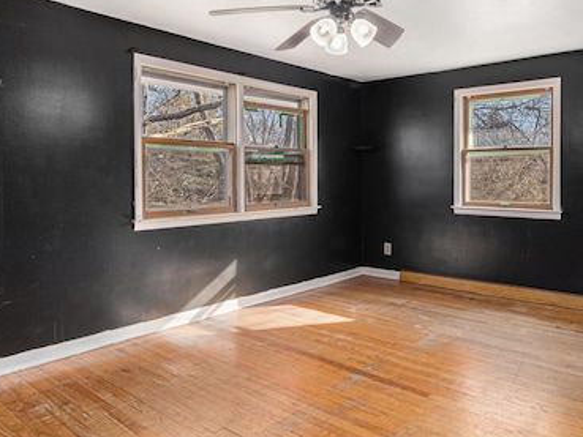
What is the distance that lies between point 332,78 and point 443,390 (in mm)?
3873

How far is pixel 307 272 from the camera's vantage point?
544 centimetres

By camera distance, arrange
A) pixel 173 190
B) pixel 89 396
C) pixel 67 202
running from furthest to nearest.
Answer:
pixel 173 190, pixel 67 202, pixel 89 396

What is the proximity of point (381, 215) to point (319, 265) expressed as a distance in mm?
1020

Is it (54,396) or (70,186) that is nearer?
(54,396)

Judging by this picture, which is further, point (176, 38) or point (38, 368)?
point (176, 38)

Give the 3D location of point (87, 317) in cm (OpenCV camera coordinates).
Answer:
(-146, 72, 374)

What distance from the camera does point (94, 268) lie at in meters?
3.75

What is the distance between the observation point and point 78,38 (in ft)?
11.8

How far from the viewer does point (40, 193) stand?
3.46 m

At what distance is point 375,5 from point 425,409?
7.36 ft

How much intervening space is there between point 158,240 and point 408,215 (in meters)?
2.90

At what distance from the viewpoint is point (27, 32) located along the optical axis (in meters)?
3.35

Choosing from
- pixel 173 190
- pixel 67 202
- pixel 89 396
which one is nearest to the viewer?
pixel 89 396

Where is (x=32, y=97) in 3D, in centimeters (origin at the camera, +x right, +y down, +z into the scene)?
(-171, -82, 340)

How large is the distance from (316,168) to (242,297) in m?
1.66

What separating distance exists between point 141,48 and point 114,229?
1447 millimetres

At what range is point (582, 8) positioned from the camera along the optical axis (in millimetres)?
3163

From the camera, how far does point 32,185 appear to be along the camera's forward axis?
3415 mm

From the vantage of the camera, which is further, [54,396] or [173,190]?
[173,190]

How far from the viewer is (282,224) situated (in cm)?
513

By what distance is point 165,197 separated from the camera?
4222 millimetres

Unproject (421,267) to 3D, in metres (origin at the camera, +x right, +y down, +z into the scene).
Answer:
(1.52, 0.57, 5.54)
